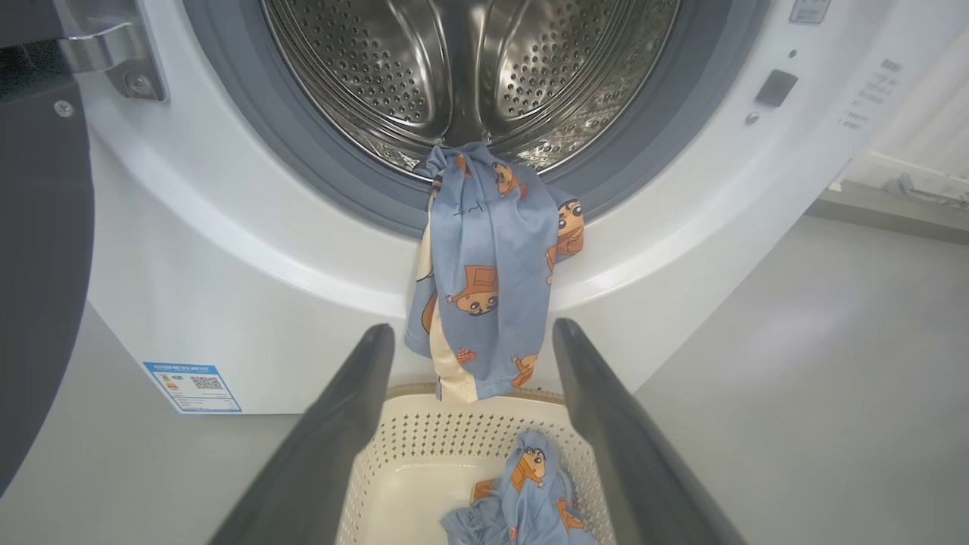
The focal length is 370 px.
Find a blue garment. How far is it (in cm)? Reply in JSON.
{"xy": [500, 224], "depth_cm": 28.1}
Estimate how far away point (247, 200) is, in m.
0.259
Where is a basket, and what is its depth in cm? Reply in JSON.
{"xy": [442, 443], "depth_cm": 45.3}
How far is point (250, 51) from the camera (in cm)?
19.8
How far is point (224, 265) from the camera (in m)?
0.275
